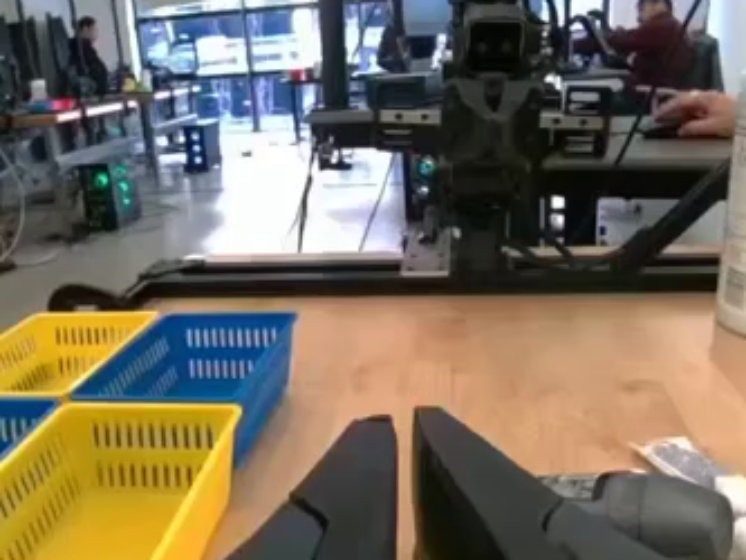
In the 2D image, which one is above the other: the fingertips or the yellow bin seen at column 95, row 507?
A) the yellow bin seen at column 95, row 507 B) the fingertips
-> B)
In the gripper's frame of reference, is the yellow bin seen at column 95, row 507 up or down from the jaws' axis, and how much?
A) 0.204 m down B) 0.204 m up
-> A)
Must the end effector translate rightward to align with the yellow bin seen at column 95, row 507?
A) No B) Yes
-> A)
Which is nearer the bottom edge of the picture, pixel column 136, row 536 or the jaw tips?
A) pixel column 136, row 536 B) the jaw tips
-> A)
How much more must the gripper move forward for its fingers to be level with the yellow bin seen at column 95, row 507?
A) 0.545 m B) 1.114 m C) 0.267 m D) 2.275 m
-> C)
